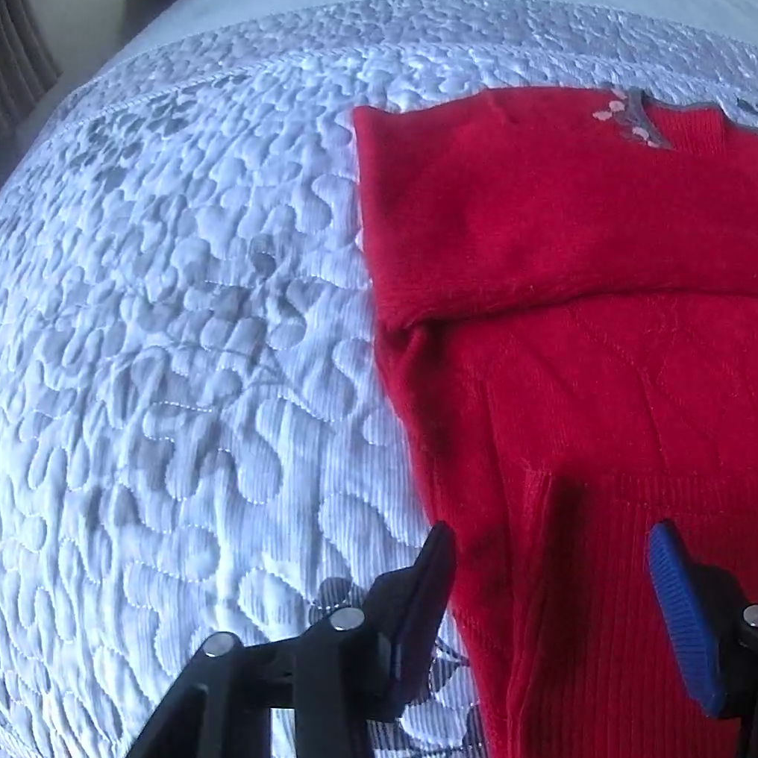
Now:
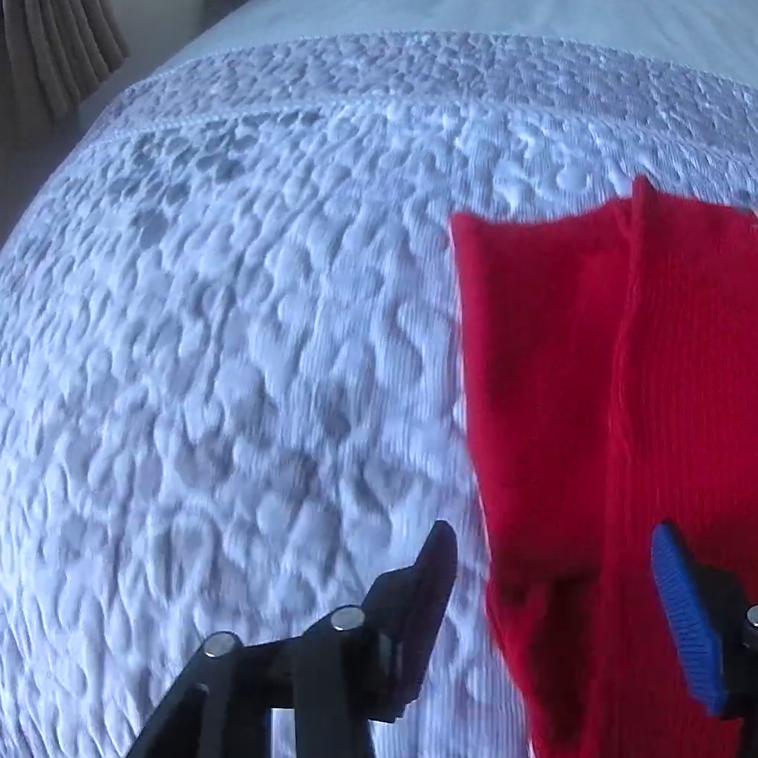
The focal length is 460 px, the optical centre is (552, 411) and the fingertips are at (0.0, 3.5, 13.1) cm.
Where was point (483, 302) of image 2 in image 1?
[375, 158]
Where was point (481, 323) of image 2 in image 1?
[373, 170]
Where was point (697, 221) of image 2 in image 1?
[556, 100]
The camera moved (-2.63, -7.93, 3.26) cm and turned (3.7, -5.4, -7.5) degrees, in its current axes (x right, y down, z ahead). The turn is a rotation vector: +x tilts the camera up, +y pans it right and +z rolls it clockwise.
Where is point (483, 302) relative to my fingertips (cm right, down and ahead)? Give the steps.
Same point in image 1: (375, 158)
Lens distortion: too large to triangulate
Depth ≈ 17.1 cm
Right of the camera ≈ -2.7 cm
Down from the camera ≈ -4.2 cm
From the fingertips = (right, down, depth) - fingertips = (-2.7, -4.2, 17.1) - (0.0, 3.5, 13.1) = (-2.7, -7.7, 4.0) cm
Is that point where the fingertips would close? no
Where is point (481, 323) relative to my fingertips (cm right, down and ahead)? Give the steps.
Same point in image 1: (373, 170)
Lens distortion: too large to triangulate
Depth ≈ 16.8 cm
Right of the camera = (x - centre x) * depth / focal length = (481 - 552) * 16.8 / 460 = -2.6 cm
Down from the camera = (y - centre y) * depth / focal length = (323 - 411) * 16.8 / 460 = -3.2 cm
From the fingertips = (right, down, depth) - fingertips = (-2.6, -3.2, 16.8) - (0.0, 3.5, 13.1) = (-2.6, -6.7, 3.7) cm
Is that point where the fingertips would close? no
